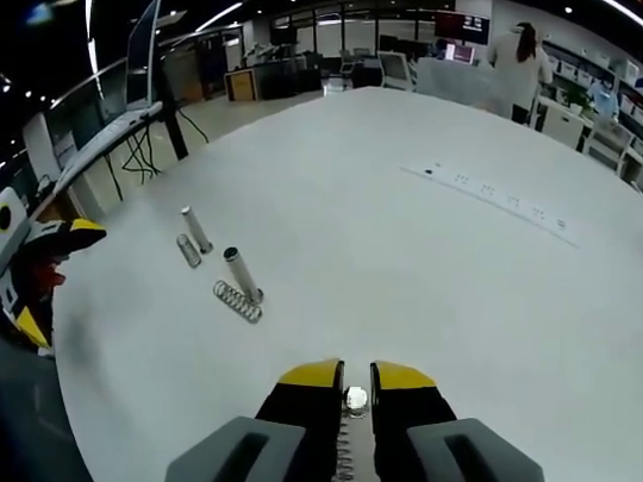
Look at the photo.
From the lens, the spot at column 245, row 406 is about 15 cm away.
Relative to the camera, the spot at column 242, row 412 sits at a depth of 14 cm.
From where the picture was taken, the spring at column 344, row 449 is about 12 cm away.
The camera's distance to the spot at column 491, row 227 comes out to 25 cm.
The z-distance from the camera to the spot at column 538, row 381 is 12 cm.
The spot at column 199, row 385 lies at roughly 16 cm from the camera.
